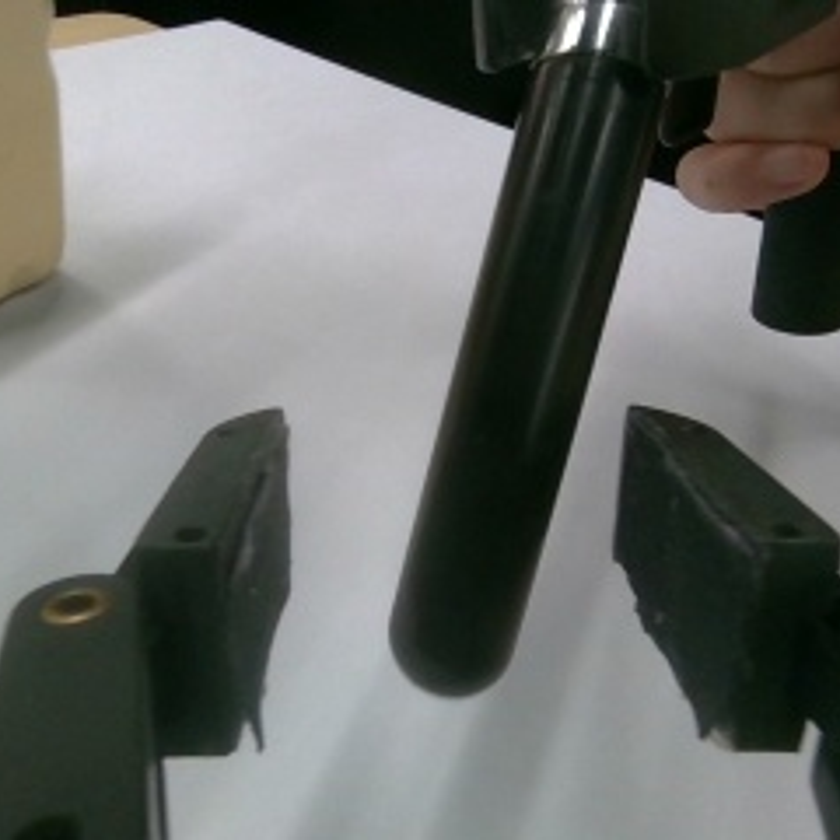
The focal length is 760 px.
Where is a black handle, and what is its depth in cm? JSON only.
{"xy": [586, 131], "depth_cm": 8.5}
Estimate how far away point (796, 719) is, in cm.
7.6
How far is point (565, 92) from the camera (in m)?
0.085
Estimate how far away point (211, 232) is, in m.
0.316
